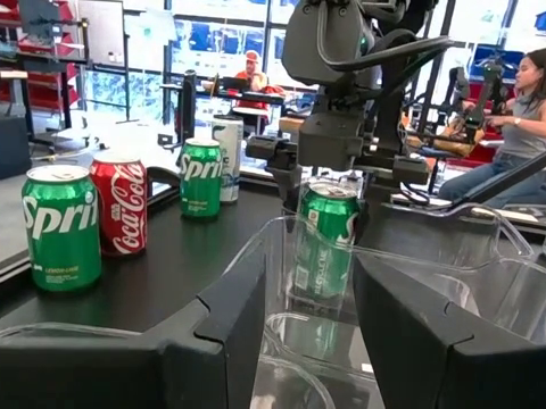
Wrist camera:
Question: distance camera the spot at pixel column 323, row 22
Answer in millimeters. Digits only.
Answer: 270

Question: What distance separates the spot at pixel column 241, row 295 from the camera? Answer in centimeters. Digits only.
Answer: 7.5

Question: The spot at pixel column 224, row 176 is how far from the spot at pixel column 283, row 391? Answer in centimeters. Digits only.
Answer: 49.0

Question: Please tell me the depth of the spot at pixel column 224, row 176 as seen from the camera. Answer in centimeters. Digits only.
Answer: 70.0

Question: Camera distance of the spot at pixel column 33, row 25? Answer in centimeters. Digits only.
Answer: 445.8

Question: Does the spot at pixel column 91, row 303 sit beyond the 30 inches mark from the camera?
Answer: nope

